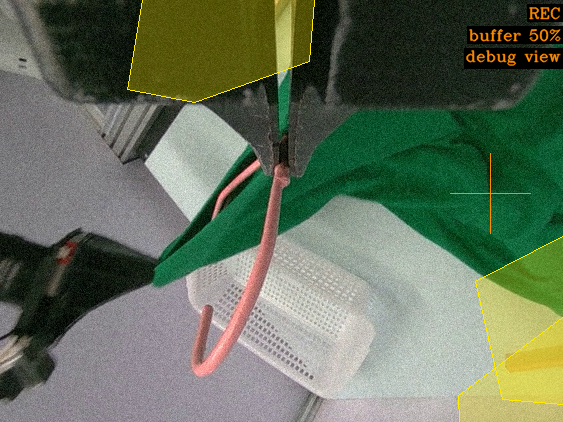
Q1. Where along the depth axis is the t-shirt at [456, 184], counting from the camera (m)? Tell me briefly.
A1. The t-shirt at [456, 184] is at a depth of 0.37m.

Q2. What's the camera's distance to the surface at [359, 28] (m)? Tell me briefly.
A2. The depth of the surface at [359, 28] is 0.03m.

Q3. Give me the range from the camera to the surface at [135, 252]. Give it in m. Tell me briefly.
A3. The surface at [135, 252] is at a depth of 0.34m.

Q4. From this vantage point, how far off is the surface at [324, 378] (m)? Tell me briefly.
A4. In camera coordinates, the surface at [324, 378] has a depth of 0.64m.

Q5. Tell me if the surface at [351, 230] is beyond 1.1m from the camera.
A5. nope

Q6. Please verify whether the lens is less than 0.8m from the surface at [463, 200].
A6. yep

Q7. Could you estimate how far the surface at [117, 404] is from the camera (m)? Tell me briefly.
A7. From where the picture was taken, the surface at [117, 404] is about 0.60m away.

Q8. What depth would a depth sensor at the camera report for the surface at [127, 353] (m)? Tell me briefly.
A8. The distance from the camera to the surface at [127, 353] is 0.65m.

